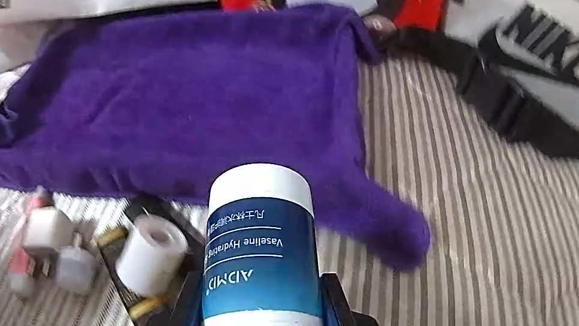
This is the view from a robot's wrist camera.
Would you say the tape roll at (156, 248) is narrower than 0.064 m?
Yes.
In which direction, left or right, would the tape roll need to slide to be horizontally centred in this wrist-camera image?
right
